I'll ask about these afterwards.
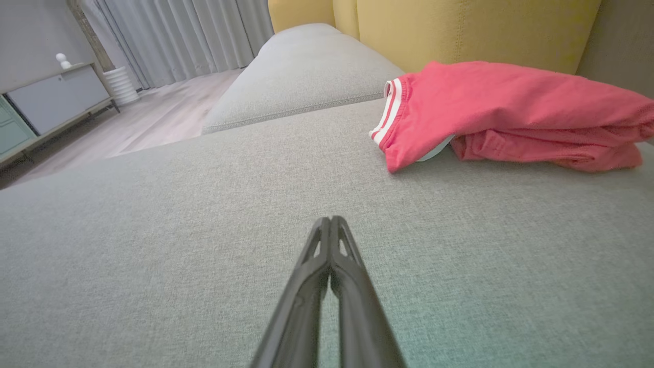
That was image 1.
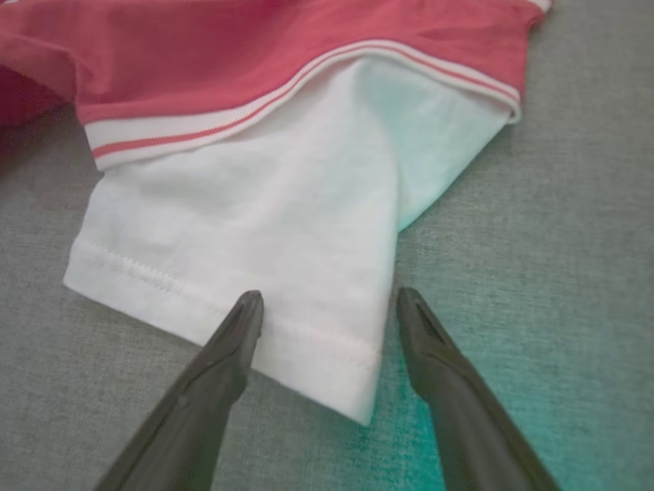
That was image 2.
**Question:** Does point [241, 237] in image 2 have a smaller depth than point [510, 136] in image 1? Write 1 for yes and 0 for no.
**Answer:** 1

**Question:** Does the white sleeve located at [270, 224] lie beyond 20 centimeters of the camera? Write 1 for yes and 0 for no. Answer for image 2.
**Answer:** 0

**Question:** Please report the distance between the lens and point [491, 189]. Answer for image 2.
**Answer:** about 11.8 centimeters

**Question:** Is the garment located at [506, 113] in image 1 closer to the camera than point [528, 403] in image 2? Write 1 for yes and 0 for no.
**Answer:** 0

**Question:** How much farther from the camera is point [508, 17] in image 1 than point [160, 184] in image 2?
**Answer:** 32.0 centimeters

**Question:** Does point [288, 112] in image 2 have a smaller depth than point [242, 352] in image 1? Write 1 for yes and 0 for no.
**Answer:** 1

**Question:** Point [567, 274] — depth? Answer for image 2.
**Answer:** about 10.3 centimeters

